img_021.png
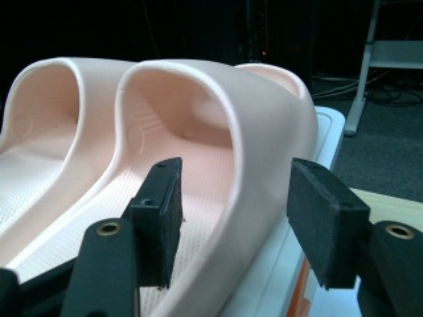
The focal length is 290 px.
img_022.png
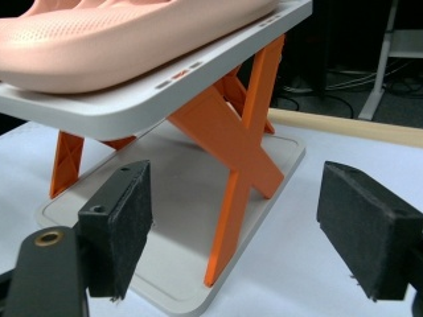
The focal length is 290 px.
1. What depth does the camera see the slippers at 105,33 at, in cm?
Approximately 13.6cm.
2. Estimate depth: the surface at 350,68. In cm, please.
That's 207.1cm.
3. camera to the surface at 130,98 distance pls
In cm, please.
About 13.0cm.
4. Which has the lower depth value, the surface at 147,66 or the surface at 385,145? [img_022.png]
The surface at 147,66.
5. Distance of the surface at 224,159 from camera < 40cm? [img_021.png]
Yes.
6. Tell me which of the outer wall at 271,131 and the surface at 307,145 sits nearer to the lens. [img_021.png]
It's the outer wall at 271,131.
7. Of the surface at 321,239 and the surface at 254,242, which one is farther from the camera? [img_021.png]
The surface at 254,242, by depth.
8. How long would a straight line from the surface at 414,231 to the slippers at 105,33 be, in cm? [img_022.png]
My estimate is 14.2cm.
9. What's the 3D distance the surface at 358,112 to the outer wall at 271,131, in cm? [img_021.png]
Roughly 176.7cm.
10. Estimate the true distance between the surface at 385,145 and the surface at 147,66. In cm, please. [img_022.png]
I'd say 31.8cm.
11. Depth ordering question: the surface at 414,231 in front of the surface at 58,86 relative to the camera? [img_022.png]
Yes.
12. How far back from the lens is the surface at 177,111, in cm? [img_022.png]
That's 14.4cm.
